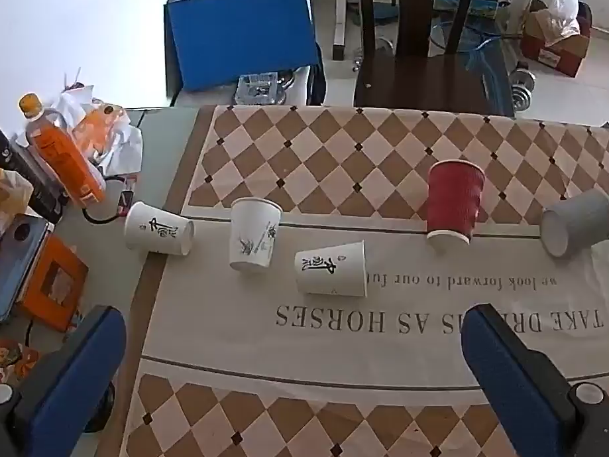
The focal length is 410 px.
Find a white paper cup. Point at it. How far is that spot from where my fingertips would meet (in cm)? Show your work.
Where the fingertips would meet: at (290, 294), depth ≈ 13.1 cm
White paper cup: at (254, 218), depth ≈ 55.1 cm
Forward = object depth - fingertip depth = 55.1 - 13.1 = 42.0 cm
Right of the fingertips ≈ -5.0 cm
Down from the fingertips ≈ 0.6 cm
Distance = √(forward² + right² + down²) = √(42.0² + (-5.0)² + 0.6²) = 42.3 cm
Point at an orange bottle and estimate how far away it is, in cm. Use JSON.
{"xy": [51, 140], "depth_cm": 52.5}
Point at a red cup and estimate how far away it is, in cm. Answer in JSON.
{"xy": [456, 182], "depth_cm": 54.0}
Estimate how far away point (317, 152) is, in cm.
69.3
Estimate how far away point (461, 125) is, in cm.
70.4
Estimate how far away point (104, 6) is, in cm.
81.7
